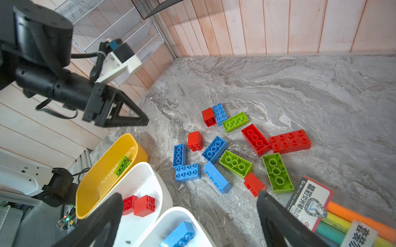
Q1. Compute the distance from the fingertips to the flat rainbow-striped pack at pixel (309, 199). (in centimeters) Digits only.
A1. 23.7

